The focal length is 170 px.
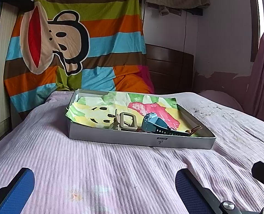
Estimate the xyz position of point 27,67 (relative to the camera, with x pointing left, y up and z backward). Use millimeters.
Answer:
(798, 328, -1122)

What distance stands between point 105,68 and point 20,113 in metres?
0.816

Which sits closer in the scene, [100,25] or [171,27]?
[100,25]

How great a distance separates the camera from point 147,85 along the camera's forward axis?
59.45 inches

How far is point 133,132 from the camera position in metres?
0.309

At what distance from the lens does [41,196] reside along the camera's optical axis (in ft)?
0.445

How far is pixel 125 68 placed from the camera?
1509 millimetres

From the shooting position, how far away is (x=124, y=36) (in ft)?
5.060

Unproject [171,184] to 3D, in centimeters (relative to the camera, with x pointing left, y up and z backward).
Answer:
(-6.3, -11.4, -23.2)

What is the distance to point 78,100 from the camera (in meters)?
0.479

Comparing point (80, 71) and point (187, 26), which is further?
point (187, 26)

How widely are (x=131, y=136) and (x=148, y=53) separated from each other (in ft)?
5.207

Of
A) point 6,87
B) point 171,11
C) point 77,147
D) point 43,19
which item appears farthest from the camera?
point 171,11

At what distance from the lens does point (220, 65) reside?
1.501m

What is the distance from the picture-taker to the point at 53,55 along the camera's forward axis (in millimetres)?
1218

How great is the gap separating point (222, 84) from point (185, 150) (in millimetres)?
1406

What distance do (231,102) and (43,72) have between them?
4.905 ft

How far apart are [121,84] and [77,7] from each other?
0.917 meters

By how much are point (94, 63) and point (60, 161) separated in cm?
133.5

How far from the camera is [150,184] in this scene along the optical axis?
0.219 metres

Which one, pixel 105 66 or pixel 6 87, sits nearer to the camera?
pixel 6 87

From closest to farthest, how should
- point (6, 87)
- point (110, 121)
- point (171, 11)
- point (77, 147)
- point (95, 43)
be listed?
point (77, 147), point (110, 121), point (6, 87), point (95, 43), point (171, 11)

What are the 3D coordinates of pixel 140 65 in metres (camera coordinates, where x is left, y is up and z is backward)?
(-0.085, 0.402, -1.608)
